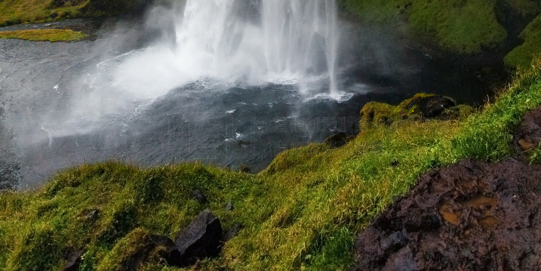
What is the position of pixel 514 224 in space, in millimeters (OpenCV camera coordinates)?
(4451, 1612, 6230)

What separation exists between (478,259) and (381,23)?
42.7 metres

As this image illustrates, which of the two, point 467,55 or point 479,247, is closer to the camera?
point 479,247

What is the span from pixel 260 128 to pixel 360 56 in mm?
18240

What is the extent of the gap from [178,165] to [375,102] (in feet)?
52.8

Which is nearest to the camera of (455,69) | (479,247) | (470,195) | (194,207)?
(479,247)

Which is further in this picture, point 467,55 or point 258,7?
point 258,7

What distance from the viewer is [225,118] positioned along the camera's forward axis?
24.7 metres

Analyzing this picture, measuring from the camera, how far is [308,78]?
31406 millimetres

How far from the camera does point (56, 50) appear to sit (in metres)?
42.3

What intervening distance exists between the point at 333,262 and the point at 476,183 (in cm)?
353

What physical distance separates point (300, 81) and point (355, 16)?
22037 millimetres

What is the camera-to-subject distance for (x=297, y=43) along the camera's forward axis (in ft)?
122

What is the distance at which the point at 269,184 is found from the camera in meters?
14.4

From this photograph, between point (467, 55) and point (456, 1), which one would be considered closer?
point (467, 55)

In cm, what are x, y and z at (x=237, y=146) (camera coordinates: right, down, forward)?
(-209, 72, 2162)

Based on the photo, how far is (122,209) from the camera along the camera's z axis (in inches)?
458

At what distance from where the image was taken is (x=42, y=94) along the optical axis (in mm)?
30016

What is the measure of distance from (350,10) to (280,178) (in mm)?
40239

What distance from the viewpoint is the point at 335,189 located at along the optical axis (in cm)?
1031

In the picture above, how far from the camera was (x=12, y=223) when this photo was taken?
39.5 feet

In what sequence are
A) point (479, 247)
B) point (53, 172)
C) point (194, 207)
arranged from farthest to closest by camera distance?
point (53, 172), point (194, 207), point (479, 247)

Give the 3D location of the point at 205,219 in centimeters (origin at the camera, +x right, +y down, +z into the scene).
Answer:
(-197, 255, 1042)
